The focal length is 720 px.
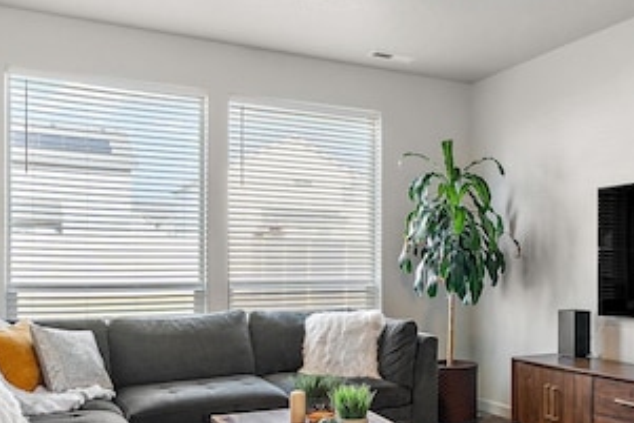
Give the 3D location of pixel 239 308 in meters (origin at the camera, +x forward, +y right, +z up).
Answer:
(5.29, -0.54, -0.71)

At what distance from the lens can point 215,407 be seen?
3.88 m

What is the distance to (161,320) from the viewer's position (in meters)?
4.66

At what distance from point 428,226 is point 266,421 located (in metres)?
2.28

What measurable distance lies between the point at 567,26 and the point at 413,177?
5.86 feet

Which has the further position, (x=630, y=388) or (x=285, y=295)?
(x=285, y=295)

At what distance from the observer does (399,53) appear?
5309 millimetres

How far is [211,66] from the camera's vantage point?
17.3 ft

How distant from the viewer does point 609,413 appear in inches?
142

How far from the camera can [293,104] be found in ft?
18.1

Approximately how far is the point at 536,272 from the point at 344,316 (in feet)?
4.89

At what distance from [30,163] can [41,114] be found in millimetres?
313

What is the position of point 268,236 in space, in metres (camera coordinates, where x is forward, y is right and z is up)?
(5.39, -0.33, -0.19)

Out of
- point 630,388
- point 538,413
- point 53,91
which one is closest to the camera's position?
point 630,388

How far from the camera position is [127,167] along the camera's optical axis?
16.6ft

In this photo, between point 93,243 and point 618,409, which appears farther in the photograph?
point 93,243

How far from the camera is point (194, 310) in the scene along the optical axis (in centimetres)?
517

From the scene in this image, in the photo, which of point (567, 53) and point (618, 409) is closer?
point (618, 409)

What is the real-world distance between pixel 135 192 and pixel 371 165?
1789 millimetres

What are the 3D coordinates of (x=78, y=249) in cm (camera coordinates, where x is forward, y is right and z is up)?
(490, -150, -26)

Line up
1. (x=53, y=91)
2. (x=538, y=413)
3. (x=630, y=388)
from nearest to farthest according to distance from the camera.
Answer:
1. (x=630, y=388)
2. (x=538, y=413)
3. (x=53, y=91)

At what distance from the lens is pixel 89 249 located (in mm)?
4929

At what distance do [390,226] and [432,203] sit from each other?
0.61 m
